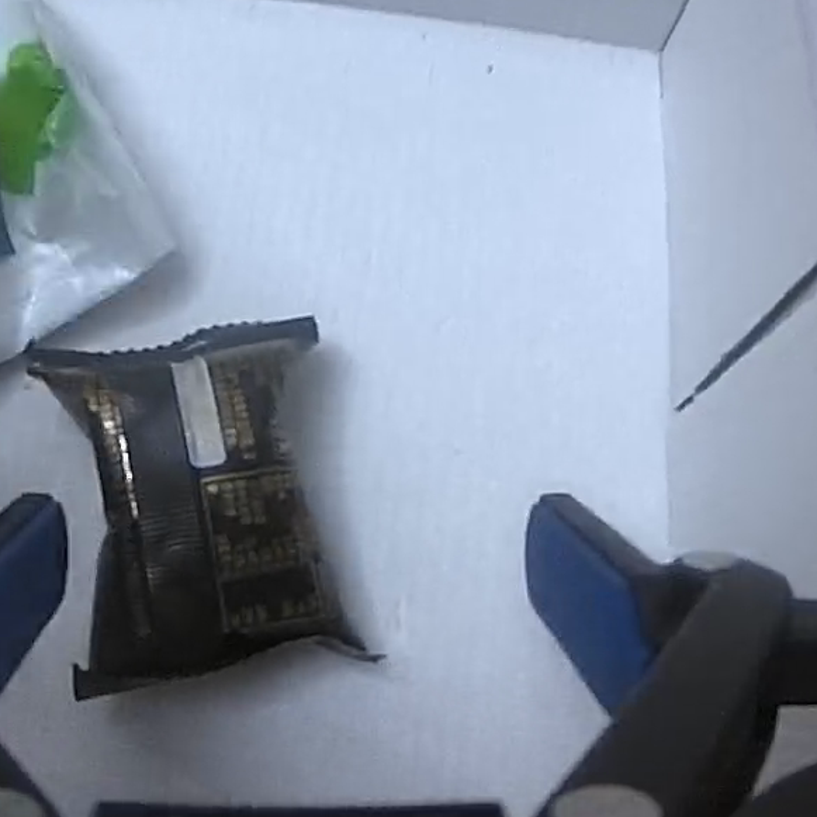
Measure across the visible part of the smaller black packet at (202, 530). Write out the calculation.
Actual size ≈ 6.0 cm
Opposite edges: (175, 342), (223, 666)
Apparent size = √((223 - 175)² + (666 - 342)²) = 328 px
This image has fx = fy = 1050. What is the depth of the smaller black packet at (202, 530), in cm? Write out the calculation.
Depth = focal length × actual size / apparent size = 1050 × 6.0 / 328 = 19.2 cm
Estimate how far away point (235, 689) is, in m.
0.190
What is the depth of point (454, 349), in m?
0.224
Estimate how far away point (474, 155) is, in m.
0.245
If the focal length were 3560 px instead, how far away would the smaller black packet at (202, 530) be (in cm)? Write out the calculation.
Depth = focal length × actual size / apparent size = 3560 × 6.0 / 328 = 65.1 cm
